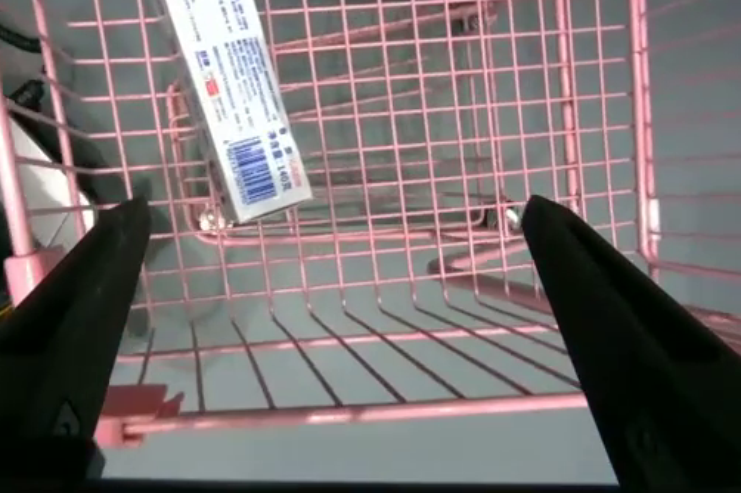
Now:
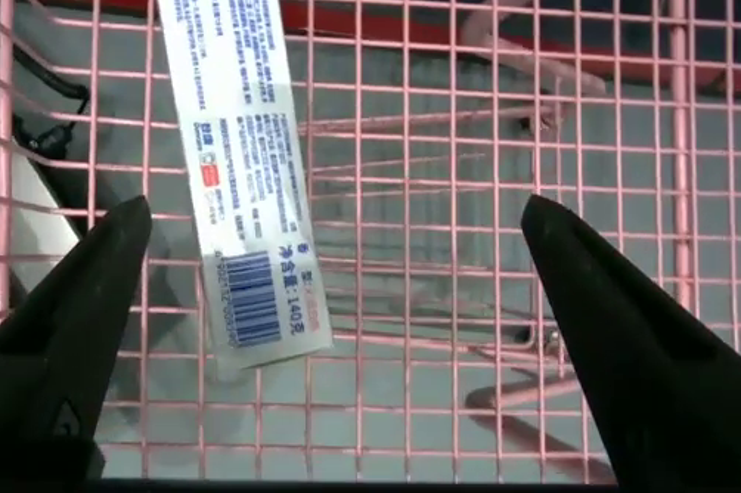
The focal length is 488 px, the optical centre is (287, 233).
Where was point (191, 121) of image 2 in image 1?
[192, 51]
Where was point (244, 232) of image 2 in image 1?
[241, 124]
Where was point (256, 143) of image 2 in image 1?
[240, 61]
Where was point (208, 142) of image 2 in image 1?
[207, 64]
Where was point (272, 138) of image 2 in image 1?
[250, 55]
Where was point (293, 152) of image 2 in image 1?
[266, 64]
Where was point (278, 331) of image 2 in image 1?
[274, 189]
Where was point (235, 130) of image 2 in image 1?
[224, 53]
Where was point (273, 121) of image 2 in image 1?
[250, 43]
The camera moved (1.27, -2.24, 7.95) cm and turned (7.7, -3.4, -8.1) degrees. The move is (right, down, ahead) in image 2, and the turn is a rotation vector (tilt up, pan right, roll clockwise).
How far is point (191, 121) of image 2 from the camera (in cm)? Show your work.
Same point in image 1: (192, 51)
Lens distortion: small
Without the rotation = (192, 51) rotated by (-7.7, 3.4, 8.1) degrees = (246, 115)
Shift in x = 246 − 191 = 55 px
Pixels from centre = 246 − 287 = -41 px
Depth = (focal length × move right − pixels from centre × move ahead) ÷ shift = (488 × 1.27 − (-41) × 7.95) ÷ 55 = (619.76 − (-325.95)) ÷ 55 = 945.71 ÷ 55 = 17.2 cm
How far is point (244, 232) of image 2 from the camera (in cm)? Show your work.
Same point in image 1: (241, 124)
Lens distortion: small
Without the rotation = (241, 124) rotated by (-7.7, 3.4, 8.1) degrees = (282, 188)
Shift in y = 188 − 232 = -44 px
Pixels from centre = 188 − 233 = -45 px
Depth = (focal length × move down − pixels from centre × move ahead) ÷ shift = (488 × (-2.24) − (-45) × 7.95) ÷ (-44) = (-1093.12 − (-357.75)) ÷ (-44) = -735.37 ÷ (-44) = 16.7 cm
